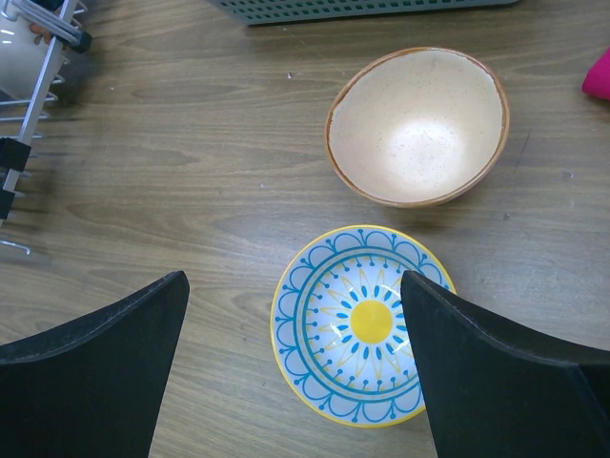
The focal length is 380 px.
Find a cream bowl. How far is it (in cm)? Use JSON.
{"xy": [417, 124], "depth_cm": 29.2}
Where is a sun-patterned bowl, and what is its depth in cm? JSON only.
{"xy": [339, 338], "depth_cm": 27.8}
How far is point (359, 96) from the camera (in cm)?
27.0
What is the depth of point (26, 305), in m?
0.435
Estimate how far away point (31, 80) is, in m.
0.423
